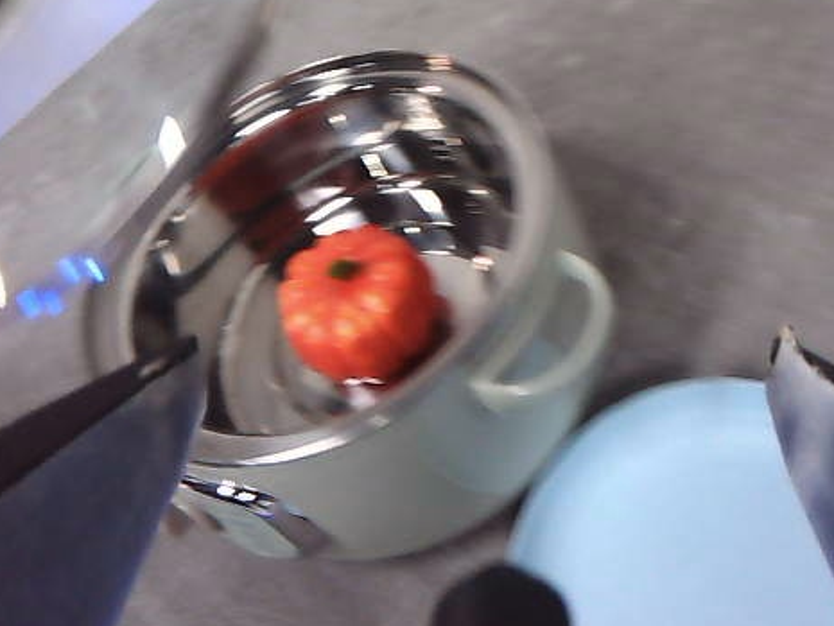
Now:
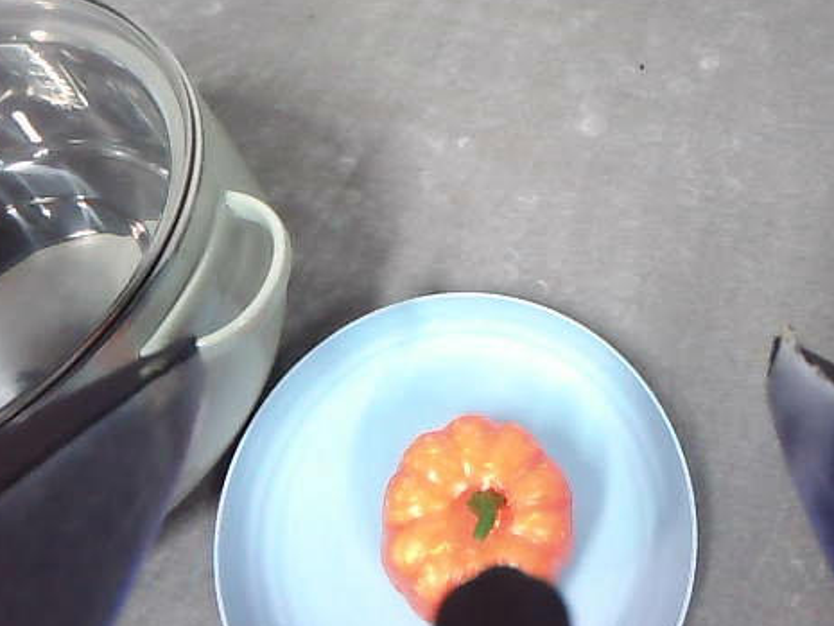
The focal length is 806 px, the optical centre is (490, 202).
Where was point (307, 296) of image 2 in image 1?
[620, 352]
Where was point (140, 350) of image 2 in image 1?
[475, 383]
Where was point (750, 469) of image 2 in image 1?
out of view
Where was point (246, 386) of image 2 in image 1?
[554, 429]
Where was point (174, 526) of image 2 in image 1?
[475, 537]
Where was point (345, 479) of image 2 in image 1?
[632, 540]
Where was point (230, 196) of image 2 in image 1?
[563, 255]
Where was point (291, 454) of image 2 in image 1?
[585, 501]
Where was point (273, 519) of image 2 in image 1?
[561, 558]
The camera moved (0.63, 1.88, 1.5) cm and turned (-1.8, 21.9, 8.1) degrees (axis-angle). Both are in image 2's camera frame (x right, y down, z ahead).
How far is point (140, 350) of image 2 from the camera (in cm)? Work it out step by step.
Same point in image 1: (475, 383)
Lens distortion: small
With the camera's turn undone = (475, 383) rotated by (1.8, -21.9, -8.1) degrees = (178, 393)
Disparity in y = 393 - 350 = 43 px
Pixels from centre = 393 - 202 = 191 px
Depth = (focal length * move down - pixels from centre * move ahead) / disparity = (806 * 1.88 - 191 * 1.5) / 43 = (1515.28 - 286.5) / 43 = 1228.78 / 43 = 28.6 cm
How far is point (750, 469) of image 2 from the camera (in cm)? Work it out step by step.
Same point in image 1: out of view, so can't triangulate
Estimated depth: about 36.4 cm
